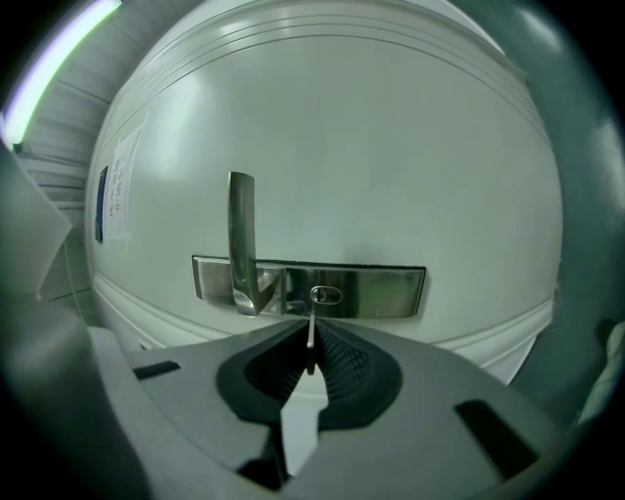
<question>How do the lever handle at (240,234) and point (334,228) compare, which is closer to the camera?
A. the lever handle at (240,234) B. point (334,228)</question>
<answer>A</answer>
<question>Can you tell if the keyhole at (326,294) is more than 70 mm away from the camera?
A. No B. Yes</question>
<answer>B</answer>
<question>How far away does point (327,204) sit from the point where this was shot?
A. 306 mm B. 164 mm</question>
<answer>B</answer>
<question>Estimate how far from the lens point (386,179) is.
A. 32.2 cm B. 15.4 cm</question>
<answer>B</answer>
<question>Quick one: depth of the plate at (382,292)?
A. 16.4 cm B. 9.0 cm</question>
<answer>A</answer>
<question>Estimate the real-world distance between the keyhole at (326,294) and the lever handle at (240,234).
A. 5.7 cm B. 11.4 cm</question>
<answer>B</answer>
